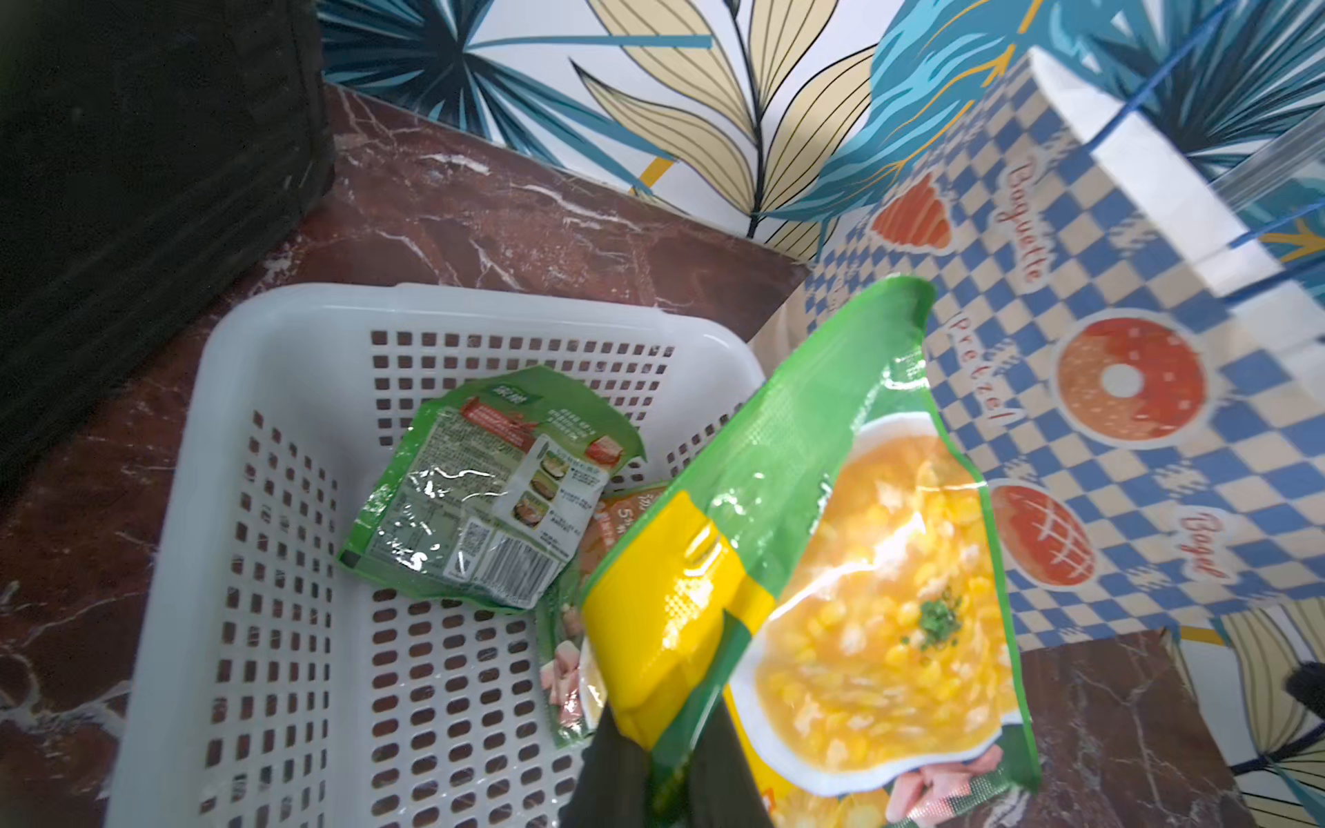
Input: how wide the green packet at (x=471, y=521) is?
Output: Around 10.8 centimeters.
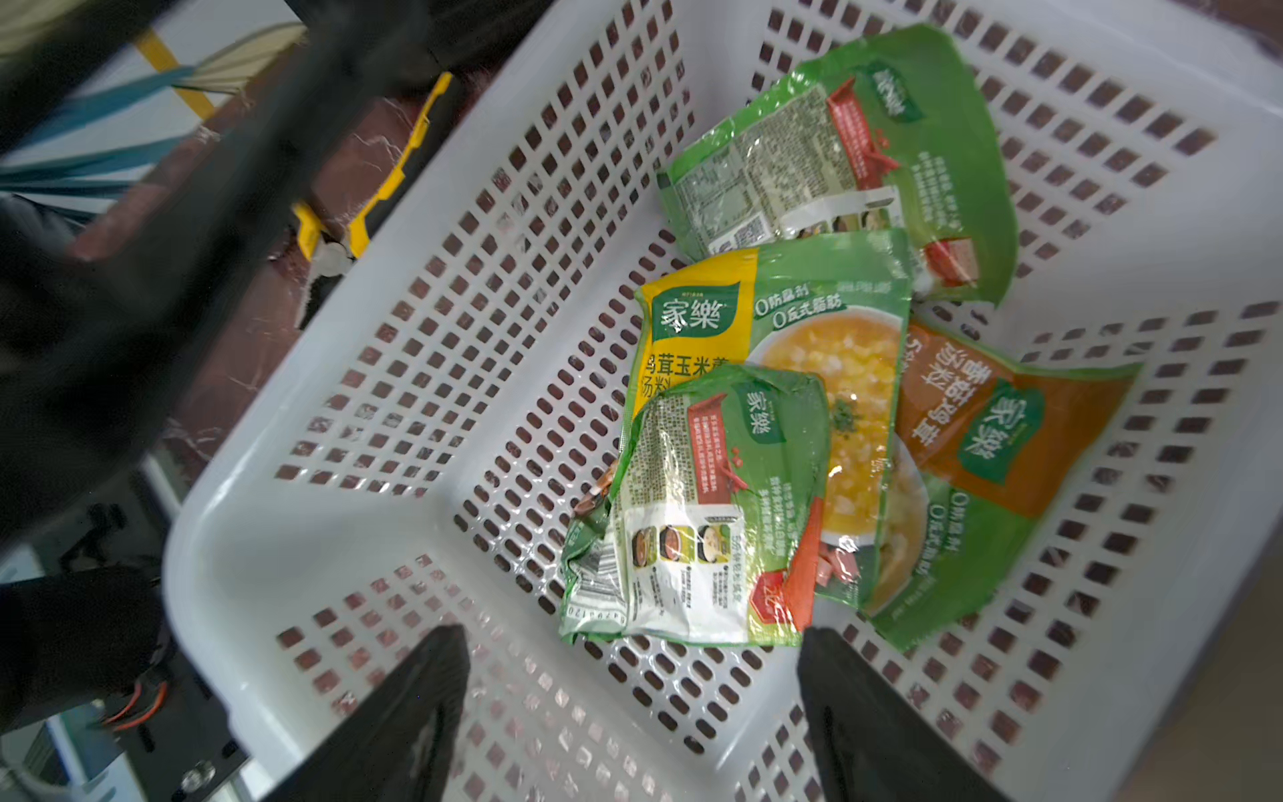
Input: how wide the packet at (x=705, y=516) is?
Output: Around 9.8 centimeters.
